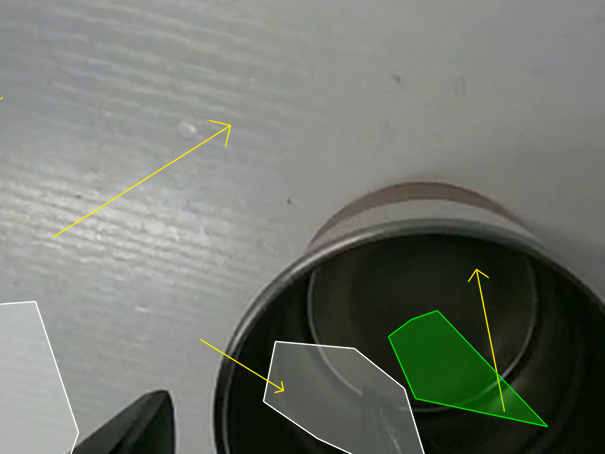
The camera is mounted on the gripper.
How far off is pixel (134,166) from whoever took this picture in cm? ~22.7 centimetres
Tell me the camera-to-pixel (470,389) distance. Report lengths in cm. ~21.8 centimetres
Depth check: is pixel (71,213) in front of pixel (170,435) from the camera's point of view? No
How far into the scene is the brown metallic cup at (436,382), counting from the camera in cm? ~22.0 centimetres
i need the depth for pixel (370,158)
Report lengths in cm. ~22.0 centimetres
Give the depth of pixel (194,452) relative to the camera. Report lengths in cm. ~24.1 centimetres
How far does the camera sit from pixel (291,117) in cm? ~22.0 centimetres
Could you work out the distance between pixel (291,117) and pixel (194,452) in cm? ~10.2 centimetres
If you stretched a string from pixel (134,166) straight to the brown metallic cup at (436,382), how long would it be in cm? ~10.0 centimetres
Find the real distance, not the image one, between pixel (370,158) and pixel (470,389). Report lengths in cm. ~6.6 centimetres
